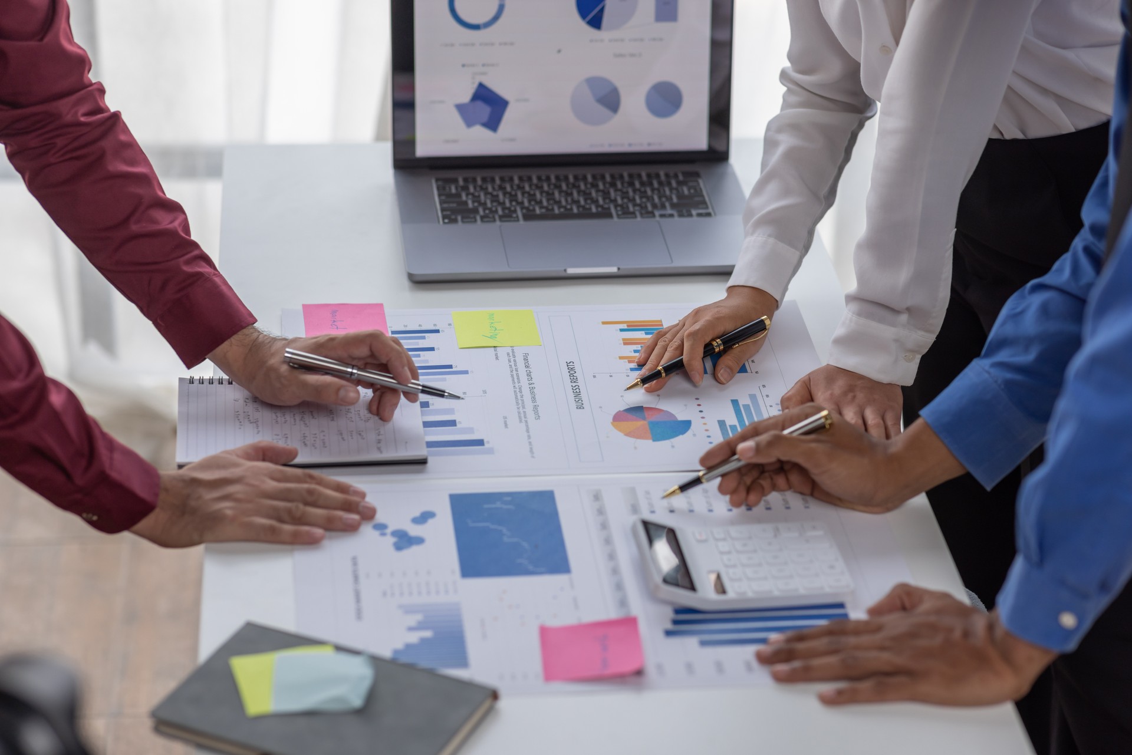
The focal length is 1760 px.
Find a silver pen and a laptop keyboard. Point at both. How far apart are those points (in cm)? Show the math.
Silver pen: pixel (358, 373), depth ~ 138.2 cm
Laptop keyboard: pixel (571, 196), depth ~ 169.8 cm
Difference in the image plane ~ 24.1 cm
Depth difference = 169.8 - 138.2 = 31.6 cm
Total distance = sqrt(difference in the image plane**2 + depth difference**2) = sqrt(24.1**2 + 31.6**2) = 39.7 cm
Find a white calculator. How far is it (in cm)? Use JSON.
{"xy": [741, 564], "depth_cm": 125.9}
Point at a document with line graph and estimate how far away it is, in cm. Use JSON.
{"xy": [583, 392], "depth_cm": 144.0}
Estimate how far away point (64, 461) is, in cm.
127.0
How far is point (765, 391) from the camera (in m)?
1.455
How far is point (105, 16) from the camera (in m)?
2.154
